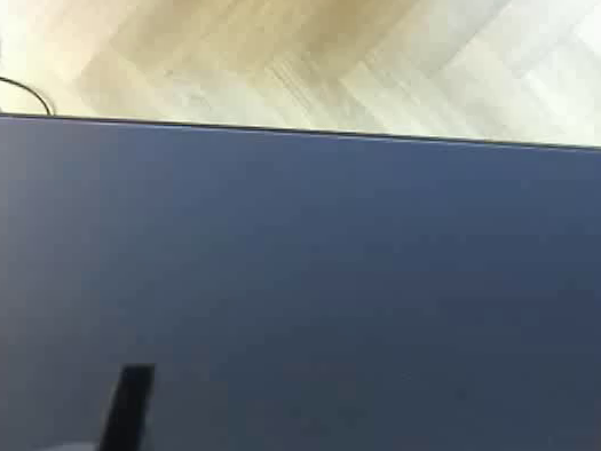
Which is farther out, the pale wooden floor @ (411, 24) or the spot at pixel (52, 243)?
The pale wooden floor @ (411, 24).
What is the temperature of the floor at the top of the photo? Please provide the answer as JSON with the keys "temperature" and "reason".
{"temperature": null, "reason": "The temperature of the floor cannot be determined from a photo."}
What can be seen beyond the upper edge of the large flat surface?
A floor with a herringbone pattern can be seen beyond the upper edge of the surface.
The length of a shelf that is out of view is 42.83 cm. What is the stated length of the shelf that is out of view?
42.83 cm
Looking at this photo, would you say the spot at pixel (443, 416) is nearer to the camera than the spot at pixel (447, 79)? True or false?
True.
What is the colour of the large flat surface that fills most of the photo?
The large flat surface is dark greyish blue.
